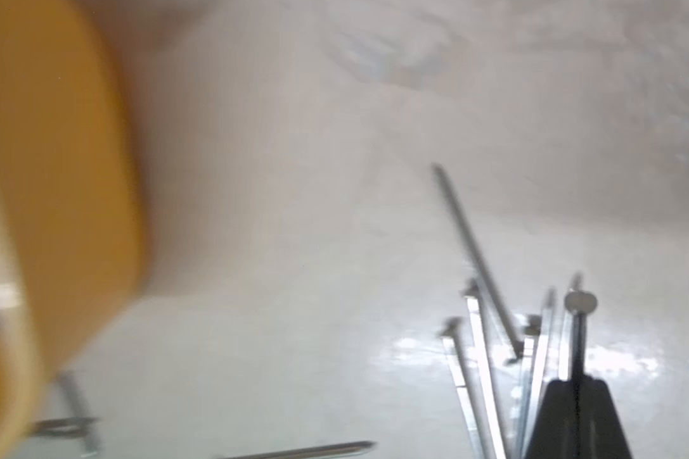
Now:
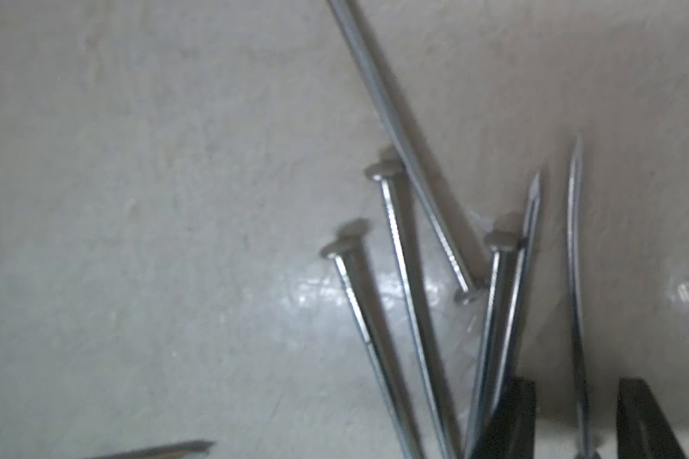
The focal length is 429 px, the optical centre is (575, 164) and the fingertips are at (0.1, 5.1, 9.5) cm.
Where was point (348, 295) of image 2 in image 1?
[449, 359]
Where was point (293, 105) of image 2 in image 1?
[428, 258]
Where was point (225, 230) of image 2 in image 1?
[391, 321]
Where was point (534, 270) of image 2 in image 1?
[548, 345]
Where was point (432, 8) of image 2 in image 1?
[497, 210]
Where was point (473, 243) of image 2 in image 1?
[515, 331]
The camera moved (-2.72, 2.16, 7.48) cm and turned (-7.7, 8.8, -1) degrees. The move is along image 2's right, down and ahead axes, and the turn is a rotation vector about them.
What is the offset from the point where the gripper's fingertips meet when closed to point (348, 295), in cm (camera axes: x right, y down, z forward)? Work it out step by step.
Same point in image 1: (449, 359)
Lens distortion: small
With the camera's turn undone = (449, 359) rotated by (7.7, -8.8, 1) degrees = (379, 299)
Shift in x = 379 − 348 = 31 px
Pixels from centre = 379 − 575 = -196 px
Depth = (focal length × move right − pixels from centre × move ahead) / shift = (429 × (-2.72) − (-196) × 7.48) / 31 = (-1166.88 − (-1466.08)) / 31 = 299.2 / 31 = 9.7 cm
Right of the camera ≈ -5.1 cm
Down from the camera ≈ 2.8 cm
From the fingertips = (right, down, depth) − fingertips = (-5.1, 2.8, 9.7) − (0.1, 5.1, 9.5) = (-5.2, -2.3, 0.2) cm
Between the fingers? no
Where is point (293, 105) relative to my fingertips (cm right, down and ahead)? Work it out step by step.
Same point in image 1: (428, 258)
Lens distortion: small, but non-square pixels can throw off triangulation
Depth ≈ 8.3 cm
Right of the camera = (x − centre x) × depth / focal length = (293 − 575) × 8.3 / 429 = -5.5 cm
Down from the camera = (y − centre y) × depth / focal length = (105 − 164) × 8.3 / 429 = -1.1 cm
From the fingertips = (right, down, depth) − fingertips = (-5.5, -1.1, 8.3) − (0.1, 5.1, 9.5) = (-5.6, -6.2, -1.2) cm
Between the fingers? no
